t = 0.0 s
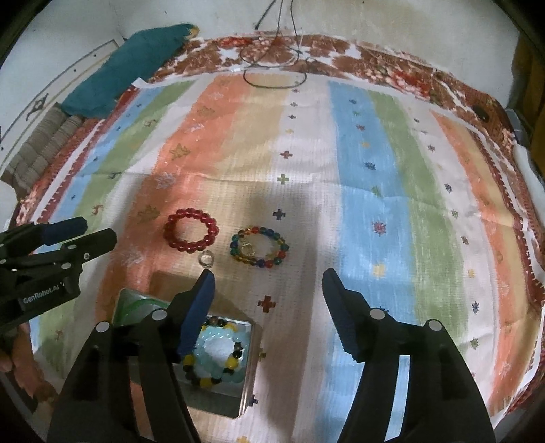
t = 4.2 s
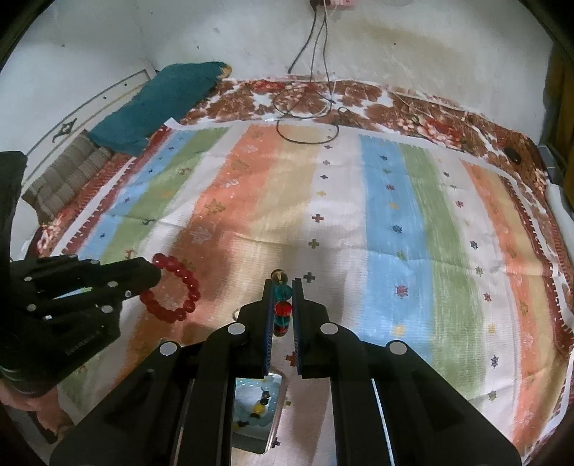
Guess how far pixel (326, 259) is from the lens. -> About 12.6 in
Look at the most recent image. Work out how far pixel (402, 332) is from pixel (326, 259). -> About 6.1 in
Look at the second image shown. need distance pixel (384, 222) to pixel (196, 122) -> About 27.0 in
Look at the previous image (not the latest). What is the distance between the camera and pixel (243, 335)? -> About 7.7 in
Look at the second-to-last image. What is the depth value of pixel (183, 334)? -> About 2.7 in
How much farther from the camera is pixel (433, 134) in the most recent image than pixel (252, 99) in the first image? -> 6.2 in
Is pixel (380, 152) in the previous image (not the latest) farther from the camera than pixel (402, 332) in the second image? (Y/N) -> Y
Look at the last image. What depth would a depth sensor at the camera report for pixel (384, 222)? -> About 14.1 in
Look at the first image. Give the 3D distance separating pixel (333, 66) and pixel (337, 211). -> About 22.3 in
